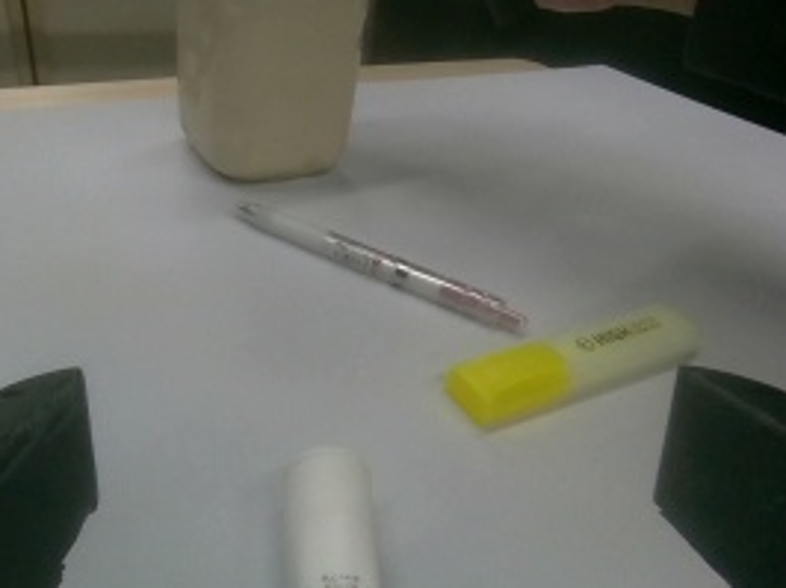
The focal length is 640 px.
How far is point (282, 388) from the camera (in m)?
0.227
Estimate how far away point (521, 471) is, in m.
0.210
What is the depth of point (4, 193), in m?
0.310
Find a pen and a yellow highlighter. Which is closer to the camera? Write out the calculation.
Pen: at (370, 261), depth: about 28.6 cm
Yellow highlighter: at (515, 382), depth: about 22.4 cm
Compare the depths: 22.4 < 28.6
Closer: yellow highlighter
